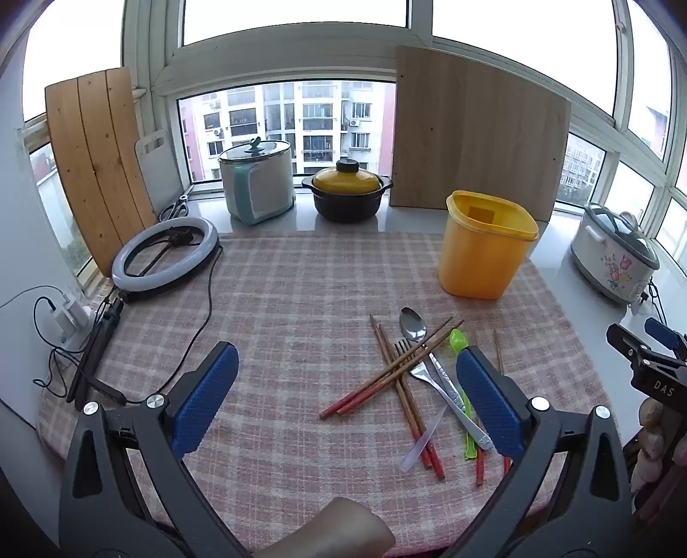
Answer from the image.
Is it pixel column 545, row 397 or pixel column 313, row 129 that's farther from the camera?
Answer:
The farther one is pixel column 313, row 129.
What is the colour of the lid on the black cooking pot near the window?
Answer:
Yellow
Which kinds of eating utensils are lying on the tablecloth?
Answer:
Chopsticks, spoons, a fork and a knife
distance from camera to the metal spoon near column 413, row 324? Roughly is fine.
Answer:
Depth: 35 centimetres.
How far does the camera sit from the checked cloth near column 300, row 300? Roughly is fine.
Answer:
Looks like 39 centimetres.
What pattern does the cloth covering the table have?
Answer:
A checked pattern
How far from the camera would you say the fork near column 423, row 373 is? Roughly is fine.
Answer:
About 30 centimetres.
